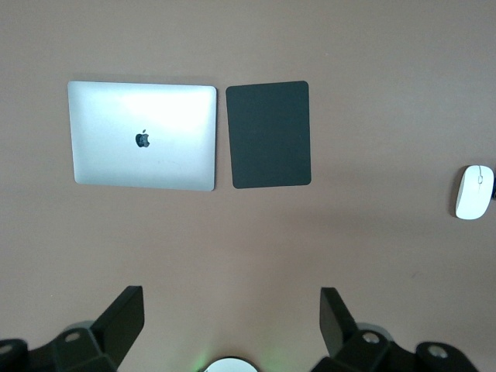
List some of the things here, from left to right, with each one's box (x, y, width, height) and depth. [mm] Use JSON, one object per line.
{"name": "silver laptop", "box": [68, 81, 148, 110], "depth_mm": 621}
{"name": "black mouse pad", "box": [226, 81, 85, 107], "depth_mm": 608}
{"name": "white computer mouse", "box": [456, 165, 38, 55], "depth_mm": 594}

